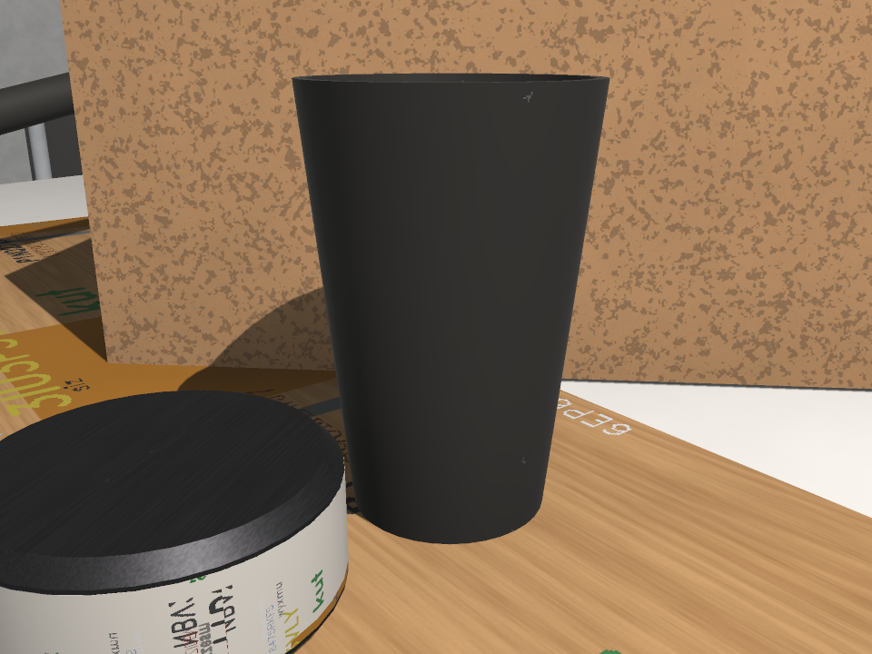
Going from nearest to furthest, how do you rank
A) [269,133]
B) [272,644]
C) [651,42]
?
[272,644], [651,42], [269,133]

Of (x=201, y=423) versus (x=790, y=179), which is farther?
(x=790, y=179)

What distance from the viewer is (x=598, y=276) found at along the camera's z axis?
0.309m

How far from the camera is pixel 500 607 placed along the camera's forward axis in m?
0.190

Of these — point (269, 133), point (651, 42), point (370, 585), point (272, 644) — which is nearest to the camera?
point (272, 644)

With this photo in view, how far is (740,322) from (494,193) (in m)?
0.167

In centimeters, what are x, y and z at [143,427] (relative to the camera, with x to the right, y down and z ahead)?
(-7.0, 2.4, 19.9)

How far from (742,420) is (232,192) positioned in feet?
0.662

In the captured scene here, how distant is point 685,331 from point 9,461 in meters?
0.229

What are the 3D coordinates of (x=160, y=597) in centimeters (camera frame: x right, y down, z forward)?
(-4.9, 4.8, 14.8)

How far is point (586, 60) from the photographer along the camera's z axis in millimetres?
285

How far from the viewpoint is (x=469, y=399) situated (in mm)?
197

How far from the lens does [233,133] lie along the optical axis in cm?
30.5

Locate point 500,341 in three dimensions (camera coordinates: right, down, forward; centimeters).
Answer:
(1.5, 0.3, 19.3)

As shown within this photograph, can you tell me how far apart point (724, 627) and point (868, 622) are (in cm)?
3.3

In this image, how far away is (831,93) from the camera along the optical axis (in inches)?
11.07

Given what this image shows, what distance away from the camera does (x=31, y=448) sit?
0.188m

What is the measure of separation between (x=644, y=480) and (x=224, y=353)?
173mm

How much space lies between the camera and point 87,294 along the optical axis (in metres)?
0.434

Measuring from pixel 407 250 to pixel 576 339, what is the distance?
148mm

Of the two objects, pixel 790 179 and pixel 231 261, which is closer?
pixel 790 179

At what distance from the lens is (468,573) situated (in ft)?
0.663
